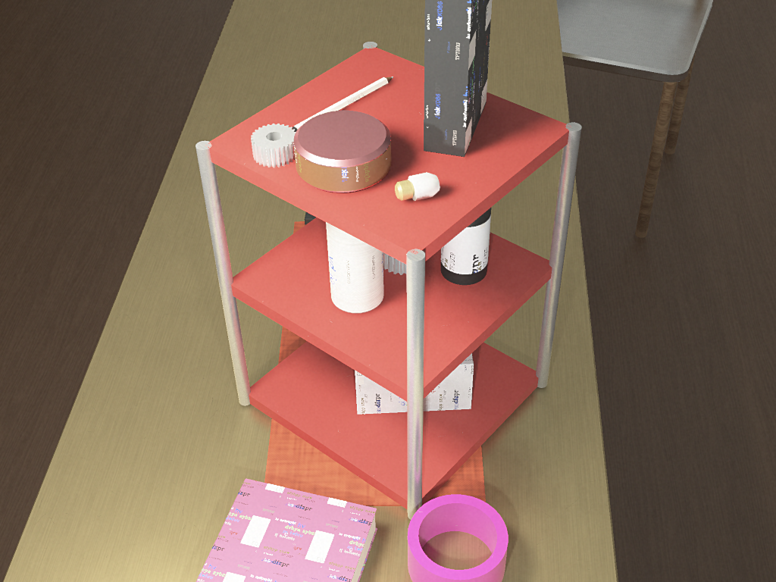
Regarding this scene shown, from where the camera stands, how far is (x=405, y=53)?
5.794 ft

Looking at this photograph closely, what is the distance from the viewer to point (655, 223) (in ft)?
8.316

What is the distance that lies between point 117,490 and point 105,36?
8.214 feet

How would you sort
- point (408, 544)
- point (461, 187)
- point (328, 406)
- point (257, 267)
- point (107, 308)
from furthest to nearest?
1. point (107, 308)
2. point (328, 406)
3. point (257, 267)
4. point (408, 544)
5. point (461, 187)

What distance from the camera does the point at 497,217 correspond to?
142.5 cm

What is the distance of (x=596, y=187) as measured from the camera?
2.647m

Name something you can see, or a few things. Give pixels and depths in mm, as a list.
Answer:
- gear [273,145]: 901 mm
- plug [417,187]: 856 mm

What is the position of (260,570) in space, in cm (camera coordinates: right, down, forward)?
(-12.2, 26.7, 97.4)

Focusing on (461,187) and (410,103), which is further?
(410,103)

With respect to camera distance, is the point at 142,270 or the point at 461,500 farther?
the point at 142,270

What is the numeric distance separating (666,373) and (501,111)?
1327 mm

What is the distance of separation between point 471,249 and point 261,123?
0.783ft

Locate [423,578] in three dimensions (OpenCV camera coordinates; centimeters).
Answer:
(3.4, 27.4, 97.1)

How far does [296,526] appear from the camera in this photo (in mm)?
1010

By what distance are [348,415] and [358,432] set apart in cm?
2.7

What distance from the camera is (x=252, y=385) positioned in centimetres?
117.3

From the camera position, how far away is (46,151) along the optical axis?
110.44 inches

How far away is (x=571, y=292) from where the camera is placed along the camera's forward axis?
1308mm
